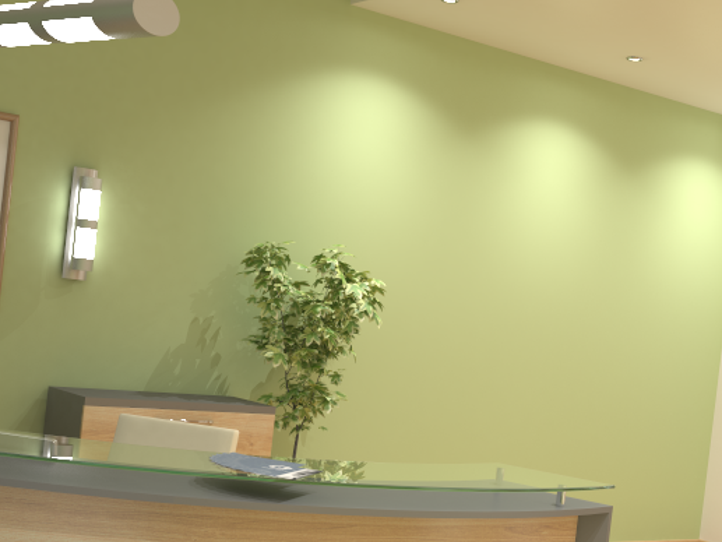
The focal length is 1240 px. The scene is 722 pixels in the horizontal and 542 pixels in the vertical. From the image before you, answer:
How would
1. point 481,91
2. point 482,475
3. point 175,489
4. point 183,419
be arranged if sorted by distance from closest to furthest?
point 175,489 → point 482,475 → point 183,419 → point 481,91

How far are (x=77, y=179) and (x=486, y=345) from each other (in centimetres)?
308

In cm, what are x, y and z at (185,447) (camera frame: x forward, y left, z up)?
(465, 66, -67)

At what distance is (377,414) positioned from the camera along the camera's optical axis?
773 centimetres

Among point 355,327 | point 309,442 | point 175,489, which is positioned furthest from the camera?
point 309,442

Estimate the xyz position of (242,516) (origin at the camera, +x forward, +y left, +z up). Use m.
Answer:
(2.94, 0.28, -0.59)

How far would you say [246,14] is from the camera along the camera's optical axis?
23.1 ft

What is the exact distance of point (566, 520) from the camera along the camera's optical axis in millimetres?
3438

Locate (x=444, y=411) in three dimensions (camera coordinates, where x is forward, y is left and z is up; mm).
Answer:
(8054, -548, -918)

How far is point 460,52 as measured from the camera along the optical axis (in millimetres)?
7996

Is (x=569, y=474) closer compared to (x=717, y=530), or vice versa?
(x=569, y=474)

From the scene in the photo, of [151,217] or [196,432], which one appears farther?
[151,217]

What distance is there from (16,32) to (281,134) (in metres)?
3.47

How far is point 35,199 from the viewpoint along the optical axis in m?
6.35

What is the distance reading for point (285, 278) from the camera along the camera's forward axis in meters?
6.80

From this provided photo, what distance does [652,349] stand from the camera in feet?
30.3

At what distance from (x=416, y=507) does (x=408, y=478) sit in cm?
11

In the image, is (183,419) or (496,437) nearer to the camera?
(183,419)

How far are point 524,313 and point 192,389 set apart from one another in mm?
2580

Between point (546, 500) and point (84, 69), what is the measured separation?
3.98 metres

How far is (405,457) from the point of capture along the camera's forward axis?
7878 millimetres

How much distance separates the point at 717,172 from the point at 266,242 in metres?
4.12

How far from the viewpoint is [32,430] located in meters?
6.39
